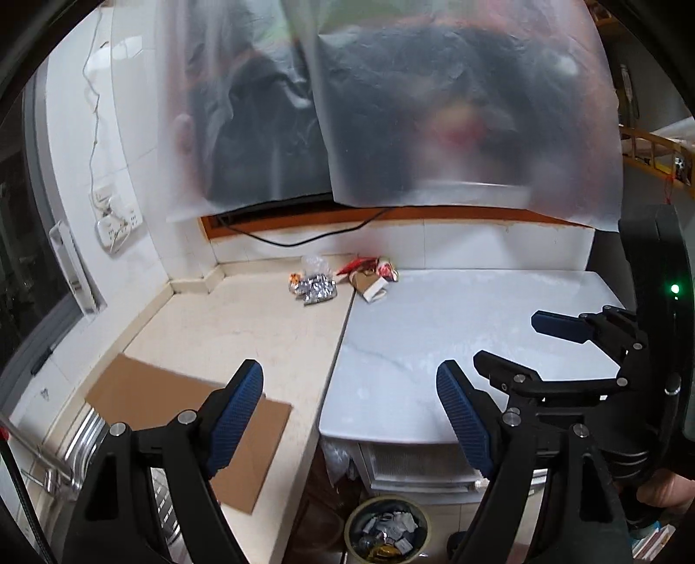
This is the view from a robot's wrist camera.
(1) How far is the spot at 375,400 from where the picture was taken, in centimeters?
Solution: Around 33cm.
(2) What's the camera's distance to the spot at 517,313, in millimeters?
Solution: I'd estimate 411mm.
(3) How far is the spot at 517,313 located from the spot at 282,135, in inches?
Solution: Best guess: 21in.
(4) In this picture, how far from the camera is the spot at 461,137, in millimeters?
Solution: Around 360mm.
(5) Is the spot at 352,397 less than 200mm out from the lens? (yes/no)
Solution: no
